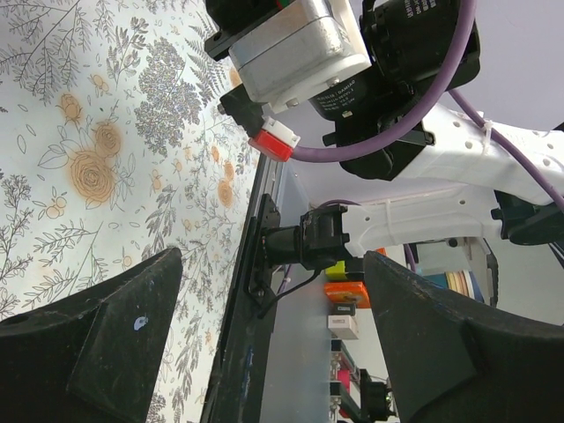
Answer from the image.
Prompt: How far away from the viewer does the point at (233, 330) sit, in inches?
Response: It's 17.8 in away.

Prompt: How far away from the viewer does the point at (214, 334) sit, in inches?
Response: It's 16.0 in away.

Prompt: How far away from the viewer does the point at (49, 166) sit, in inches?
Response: It's 9.7 in away.

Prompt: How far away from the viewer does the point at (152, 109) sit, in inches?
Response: It's 14.3 in away.

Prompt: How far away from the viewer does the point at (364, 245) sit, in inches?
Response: It's 19.3 in away.

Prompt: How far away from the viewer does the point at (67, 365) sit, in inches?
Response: It's 2.7 in away.

